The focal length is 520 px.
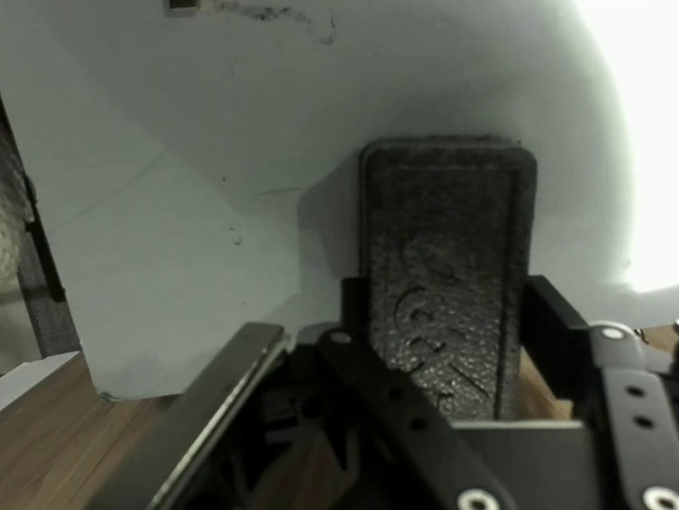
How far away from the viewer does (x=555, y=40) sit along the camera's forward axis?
16.5cm

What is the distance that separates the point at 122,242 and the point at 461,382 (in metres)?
0.132

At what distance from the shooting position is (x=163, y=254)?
196 mm

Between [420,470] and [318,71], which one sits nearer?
[420,470]

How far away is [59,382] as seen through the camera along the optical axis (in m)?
1.092

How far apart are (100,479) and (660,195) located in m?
0.724

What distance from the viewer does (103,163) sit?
190 mm

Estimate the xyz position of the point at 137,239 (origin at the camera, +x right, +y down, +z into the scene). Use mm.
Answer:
(-75, -6, 195)

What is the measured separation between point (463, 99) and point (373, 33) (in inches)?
1.45

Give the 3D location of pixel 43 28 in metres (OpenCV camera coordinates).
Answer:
(-0.101, -0.077, 0.180)

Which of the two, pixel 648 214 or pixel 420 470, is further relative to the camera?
pixel 648 214

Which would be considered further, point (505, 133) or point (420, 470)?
point (505, 133)

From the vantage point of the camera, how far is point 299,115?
17.9 centimetres

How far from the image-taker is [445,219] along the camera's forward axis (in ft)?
0.513

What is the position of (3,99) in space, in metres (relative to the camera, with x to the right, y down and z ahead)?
(-0.118, -0.055, 0.187)

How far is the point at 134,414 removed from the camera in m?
0.853

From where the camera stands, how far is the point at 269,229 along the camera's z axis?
0.621ft

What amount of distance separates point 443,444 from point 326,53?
13.6 cm

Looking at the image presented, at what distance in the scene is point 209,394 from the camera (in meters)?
0.100

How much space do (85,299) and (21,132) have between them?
0.065 metres
